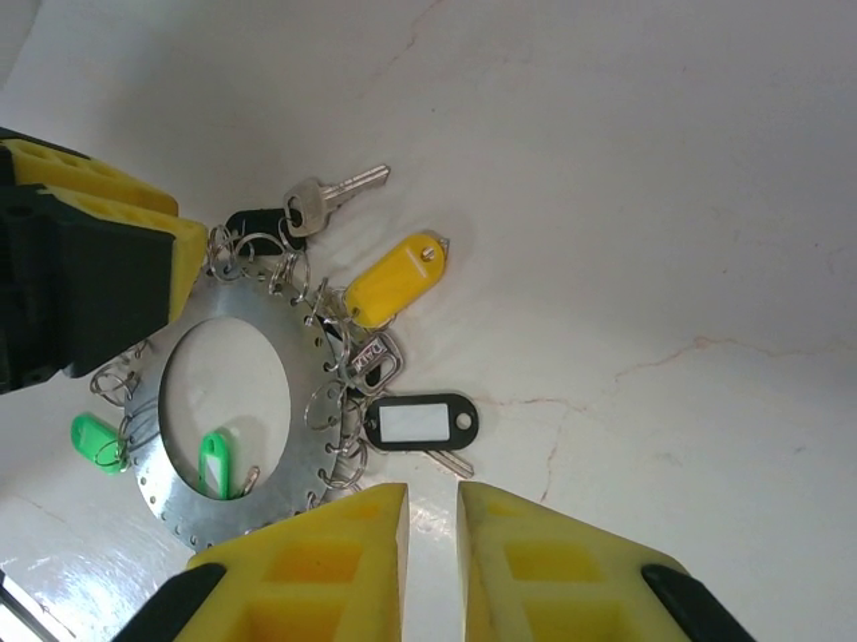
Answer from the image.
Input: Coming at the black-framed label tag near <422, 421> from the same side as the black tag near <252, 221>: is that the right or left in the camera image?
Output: left
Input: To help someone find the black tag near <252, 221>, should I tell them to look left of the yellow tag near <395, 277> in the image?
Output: yes
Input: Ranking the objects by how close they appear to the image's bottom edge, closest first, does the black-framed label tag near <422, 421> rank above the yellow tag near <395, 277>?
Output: yes
